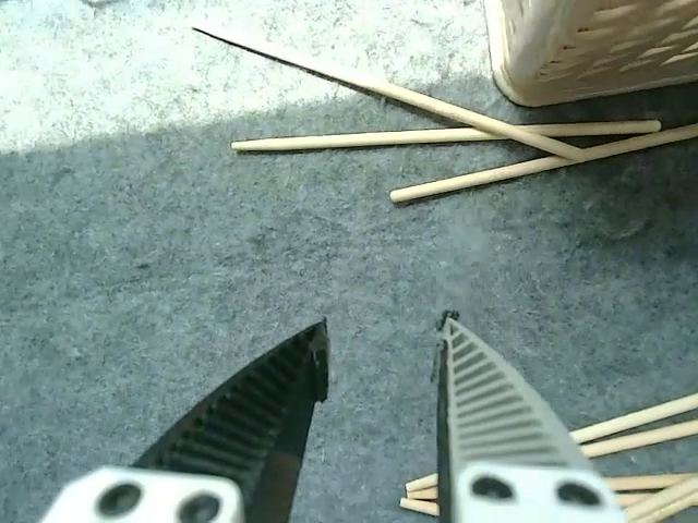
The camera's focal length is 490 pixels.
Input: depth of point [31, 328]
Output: 26.4 centimeters
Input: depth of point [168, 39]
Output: 24.2 centimeters
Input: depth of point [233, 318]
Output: 24.7 centimeters
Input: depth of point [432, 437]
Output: 23.6 centimeters
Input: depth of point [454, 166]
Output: 22.6 centimeters
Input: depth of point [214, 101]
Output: 24.1 centimeters
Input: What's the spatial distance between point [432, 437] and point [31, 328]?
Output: 21.8 centimeters
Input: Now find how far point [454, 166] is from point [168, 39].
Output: 15.2 centimeters
